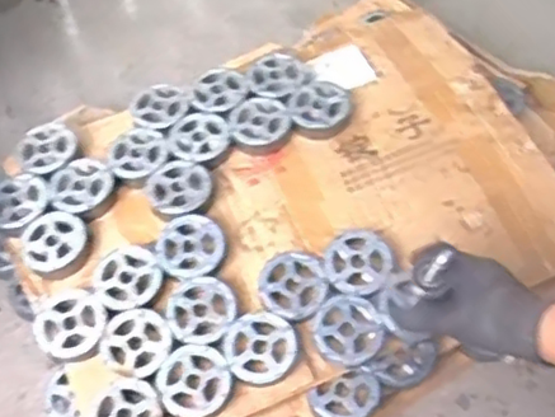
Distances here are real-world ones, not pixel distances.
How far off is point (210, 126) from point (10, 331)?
1.195 feet

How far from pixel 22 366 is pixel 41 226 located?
0.180 metres

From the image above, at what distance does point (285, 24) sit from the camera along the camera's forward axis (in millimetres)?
1350

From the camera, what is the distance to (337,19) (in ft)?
4.003

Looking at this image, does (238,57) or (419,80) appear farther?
(238,57)

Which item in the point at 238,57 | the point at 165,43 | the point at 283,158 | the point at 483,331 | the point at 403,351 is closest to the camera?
the point at 483,331

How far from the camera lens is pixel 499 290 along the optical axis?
734 millimetres

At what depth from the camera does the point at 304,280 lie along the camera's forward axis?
2.888ft

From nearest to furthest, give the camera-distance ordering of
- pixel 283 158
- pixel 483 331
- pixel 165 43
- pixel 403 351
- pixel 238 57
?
pixel 483 331, pixel 403 351, pixel 283 158, pixel 238 57, pixel 165 43

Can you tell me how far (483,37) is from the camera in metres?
1.466

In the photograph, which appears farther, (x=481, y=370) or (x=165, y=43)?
(x=165, y=43)

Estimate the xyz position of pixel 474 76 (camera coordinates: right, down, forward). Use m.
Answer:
(0.265, -0.177, 1.030)

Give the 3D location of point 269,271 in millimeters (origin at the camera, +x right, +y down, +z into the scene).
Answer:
(-9, 73, 889)

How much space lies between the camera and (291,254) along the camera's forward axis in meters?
0.898

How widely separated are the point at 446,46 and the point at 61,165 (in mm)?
555

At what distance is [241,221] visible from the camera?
3.111 feet

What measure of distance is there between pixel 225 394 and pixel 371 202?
0.959ft

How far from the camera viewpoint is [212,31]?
55.26 inches

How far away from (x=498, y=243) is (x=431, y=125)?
0.592ft

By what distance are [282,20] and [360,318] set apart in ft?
2.221

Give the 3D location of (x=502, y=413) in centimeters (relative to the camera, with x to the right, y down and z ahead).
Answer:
(26.9, 24.5, 91.3)

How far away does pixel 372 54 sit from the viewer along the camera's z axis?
1068 millimetres

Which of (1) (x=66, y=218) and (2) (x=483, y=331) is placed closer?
(2) (x=483, y=331)
